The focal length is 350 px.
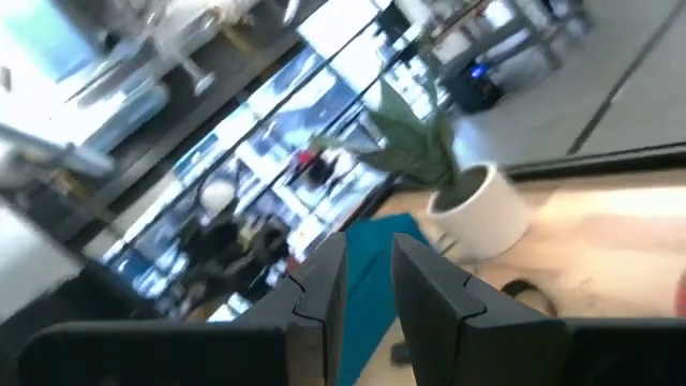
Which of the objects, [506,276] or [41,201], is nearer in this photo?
[506,276]

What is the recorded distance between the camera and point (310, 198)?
135.23 inches

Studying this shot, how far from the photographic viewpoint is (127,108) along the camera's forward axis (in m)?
2.929

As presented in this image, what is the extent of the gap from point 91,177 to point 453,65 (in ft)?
10.918

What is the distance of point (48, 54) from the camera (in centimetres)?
245.9

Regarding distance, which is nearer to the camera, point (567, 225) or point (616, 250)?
point (616, 250)

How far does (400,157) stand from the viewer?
392mm

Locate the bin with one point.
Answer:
(370, 269)

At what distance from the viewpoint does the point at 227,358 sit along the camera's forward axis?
3.6 centimetres

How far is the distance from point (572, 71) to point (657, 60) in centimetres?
60.9

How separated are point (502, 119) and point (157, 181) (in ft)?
9.858

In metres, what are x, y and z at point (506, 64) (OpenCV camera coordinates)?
(1.611, -1.249, 3.372)

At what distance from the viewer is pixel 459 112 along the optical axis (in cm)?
344.2

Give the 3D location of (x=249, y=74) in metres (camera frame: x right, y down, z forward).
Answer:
(-0.853, -1.104, 3.237)

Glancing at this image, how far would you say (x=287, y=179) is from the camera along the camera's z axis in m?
3.387

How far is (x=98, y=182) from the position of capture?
2942 millimetres

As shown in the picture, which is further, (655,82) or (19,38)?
(19,38)

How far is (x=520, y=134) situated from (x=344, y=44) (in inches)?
74.83
